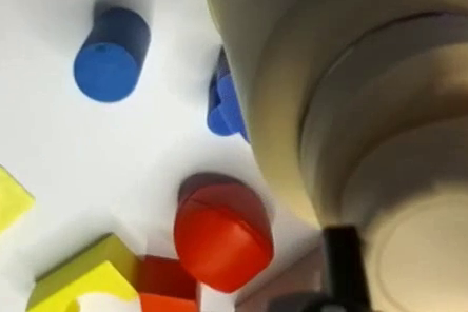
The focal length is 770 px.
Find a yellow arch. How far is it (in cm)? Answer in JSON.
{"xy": [79, 283], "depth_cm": 45.1}
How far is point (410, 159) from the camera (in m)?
0.164
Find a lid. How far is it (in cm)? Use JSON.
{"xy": [448, 259], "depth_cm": 16.1}
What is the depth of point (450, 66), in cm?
17.5
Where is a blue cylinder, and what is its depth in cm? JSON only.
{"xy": [112, 56], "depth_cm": 35.3}
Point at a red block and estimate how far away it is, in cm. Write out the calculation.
Position in the image: (223, 236)
Endpoints: (223, 176), (223, 293)
Span in the image = 293 - 176 = 117 px
Real span ~ 6.7 cm
Distance = focal length * real span / span in the image = 770 * 6.7 / 117 = 44.1 cm
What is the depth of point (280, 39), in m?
0.217
